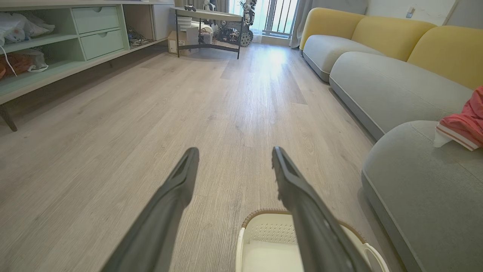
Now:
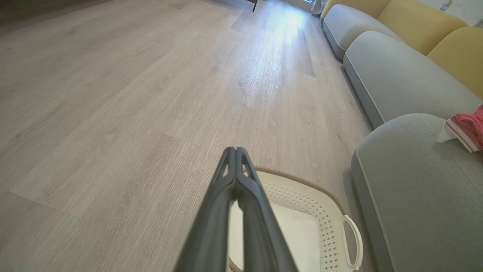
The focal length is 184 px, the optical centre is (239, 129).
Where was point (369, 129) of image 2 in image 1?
[373, 143]
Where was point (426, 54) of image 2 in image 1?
[406, 60]
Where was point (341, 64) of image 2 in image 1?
[329, 86]
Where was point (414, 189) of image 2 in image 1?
[427, 199]
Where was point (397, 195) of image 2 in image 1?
[413, 209]
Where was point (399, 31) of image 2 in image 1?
[374, 45]
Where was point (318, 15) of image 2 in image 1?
[297, 47]
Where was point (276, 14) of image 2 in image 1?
[259, 56]
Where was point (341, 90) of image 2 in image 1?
[335, 110]
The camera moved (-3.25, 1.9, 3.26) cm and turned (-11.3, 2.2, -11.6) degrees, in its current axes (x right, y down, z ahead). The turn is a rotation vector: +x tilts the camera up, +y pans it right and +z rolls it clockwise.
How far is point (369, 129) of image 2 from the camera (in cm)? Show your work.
Match in image 1: (373, 143)
Lens distortion: small
Without the rotation = (373, 143) rotated by (11.3, -2.2, 11.6) degrees = (360, 132)
Parallax in x = 360 - 369 = -9 px, too small to triangulate
Depth ≈ 103.0 cm
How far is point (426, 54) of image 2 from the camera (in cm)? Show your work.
Match in image 1: (406, 60)
Lens distortion: too large to triangulate
Depth ≈ 144.7 cm
